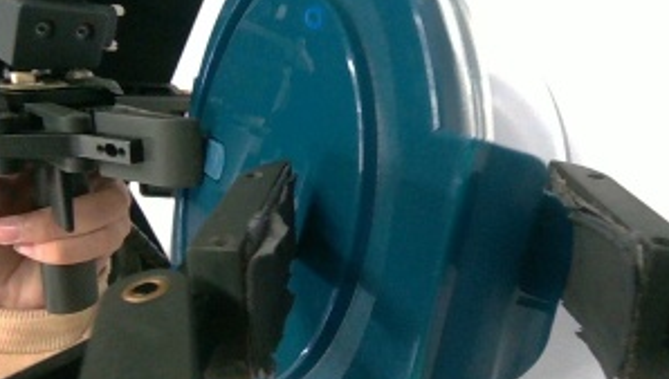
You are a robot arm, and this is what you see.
Would pixel 59,23 be farther from the viewpoint than pixel 452,229? Write 1 for yes and 0 for no.
1

I'm wondering how far pixel 546,21 is from pixel 553,350.
Estimated: 11cm.

At what distance from the camera does pixel 546,21 appear?
Looks like 16cm.

how much further back is pixel 93,59 compared to pixel 553,350
by 11cm

